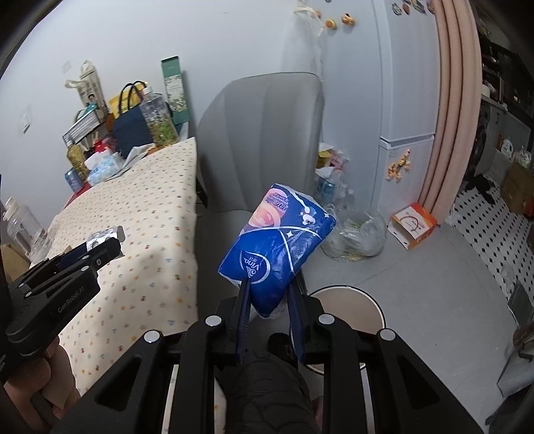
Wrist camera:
Q: x, y, z in m of the blue wrapper relative to the camera (x right, y down, z forward)?
A: (0.012, -0.002, 0.118)
